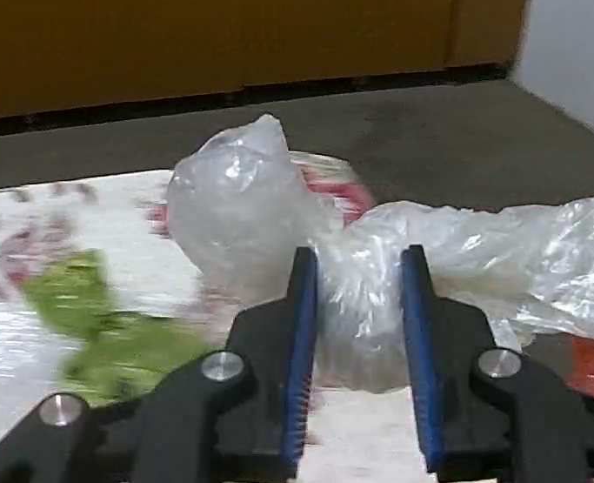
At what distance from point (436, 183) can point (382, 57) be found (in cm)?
63.6

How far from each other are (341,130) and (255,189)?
1573 millimetres

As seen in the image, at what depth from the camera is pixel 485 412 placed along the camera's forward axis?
2.99 inches

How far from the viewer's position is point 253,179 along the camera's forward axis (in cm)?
13.3

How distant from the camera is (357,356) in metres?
0.12

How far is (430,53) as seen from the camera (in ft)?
6.13

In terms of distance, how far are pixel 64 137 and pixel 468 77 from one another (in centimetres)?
157.2

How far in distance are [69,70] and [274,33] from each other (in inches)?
26.79

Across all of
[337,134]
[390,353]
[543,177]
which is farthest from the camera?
[337,134]

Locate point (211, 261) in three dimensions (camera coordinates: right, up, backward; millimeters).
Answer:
(-23, -6, -141)

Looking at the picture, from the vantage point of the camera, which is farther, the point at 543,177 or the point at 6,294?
the point at 543,177

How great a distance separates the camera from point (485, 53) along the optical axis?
1936mm

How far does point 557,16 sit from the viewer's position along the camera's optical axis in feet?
5.62

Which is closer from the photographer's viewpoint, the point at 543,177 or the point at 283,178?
the point at 283,178

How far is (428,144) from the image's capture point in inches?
63.38

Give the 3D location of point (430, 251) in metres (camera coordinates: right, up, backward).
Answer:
(0.034, -0.003, -0.133)

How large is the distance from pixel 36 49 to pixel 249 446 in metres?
1.67

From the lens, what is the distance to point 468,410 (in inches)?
3.03

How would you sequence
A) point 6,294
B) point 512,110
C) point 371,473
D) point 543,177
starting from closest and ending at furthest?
point 371,473, point 6,294, point 543,177, point 512,110

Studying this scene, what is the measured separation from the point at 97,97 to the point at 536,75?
166.7 centimetres

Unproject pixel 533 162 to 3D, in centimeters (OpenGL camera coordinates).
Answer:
(73.3, 22.9, -153.1)

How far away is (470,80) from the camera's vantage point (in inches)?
80.41
